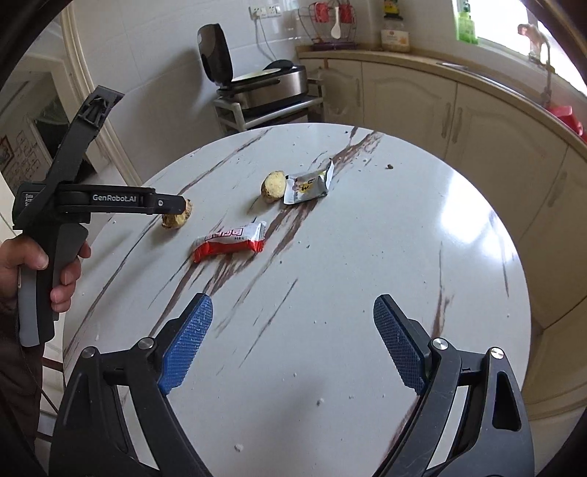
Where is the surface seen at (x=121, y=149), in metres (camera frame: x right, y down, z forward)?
(-0.770, -0.388, 0.756)

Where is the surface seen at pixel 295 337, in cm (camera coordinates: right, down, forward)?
(0.3, 7.0, 14.6)

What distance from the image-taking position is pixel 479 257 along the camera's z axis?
0.509ft

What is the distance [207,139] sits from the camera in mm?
1002

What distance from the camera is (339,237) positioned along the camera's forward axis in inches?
7.77

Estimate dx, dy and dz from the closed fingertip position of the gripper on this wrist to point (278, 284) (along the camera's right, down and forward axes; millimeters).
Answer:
(-11, 2, 47)

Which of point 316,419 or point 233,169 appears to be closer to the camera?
point 316,419

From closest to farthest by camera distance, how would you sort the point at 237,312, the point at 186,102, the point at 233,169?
the point at 237,312
the point at 233,169
the point at 186,102

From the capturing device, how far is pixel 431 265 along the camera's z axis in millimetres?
162

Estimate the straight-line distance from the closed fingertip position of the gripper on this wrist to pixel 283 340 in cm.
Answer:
4.0

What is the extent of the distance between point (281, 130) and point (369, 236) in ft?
0.896

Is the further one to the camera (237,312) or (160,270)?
(160,270)

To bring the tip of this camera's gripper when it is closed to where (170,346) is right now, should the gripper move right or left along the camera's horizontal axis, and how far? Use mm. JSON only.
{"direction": "left", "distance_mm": 46}

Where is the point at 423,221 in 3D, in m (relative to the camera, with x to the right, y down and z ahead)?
(0.128, -0.014, 0.194)

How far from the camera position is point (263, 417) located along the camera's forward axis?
110 mm

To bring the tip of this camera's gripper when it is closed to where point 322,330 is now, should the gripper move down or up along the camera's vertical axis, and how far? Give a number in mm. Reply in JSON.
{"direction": "down", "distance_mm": 29}

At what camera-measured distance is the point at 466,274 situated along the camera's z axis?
0.488 feet

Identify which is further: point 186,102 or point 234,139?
point 186,102

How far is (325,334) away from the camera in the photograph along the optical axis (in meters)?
0.144

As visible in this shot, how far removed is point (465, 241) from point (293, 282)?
6.53 inches

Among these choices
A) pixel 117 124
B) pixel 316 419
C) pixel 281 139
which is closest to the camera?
pixel 316 419

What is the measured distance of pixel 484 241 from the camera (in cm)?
16.4

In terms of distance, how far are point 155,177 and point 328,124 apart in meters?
0.328

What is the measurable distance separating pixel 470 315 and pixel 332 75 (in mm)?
1122

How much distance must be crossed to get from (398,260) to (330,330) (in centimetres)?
8.1

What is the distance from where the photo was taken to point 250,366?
135 mm

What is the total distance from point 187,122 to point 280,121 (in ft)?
1.457
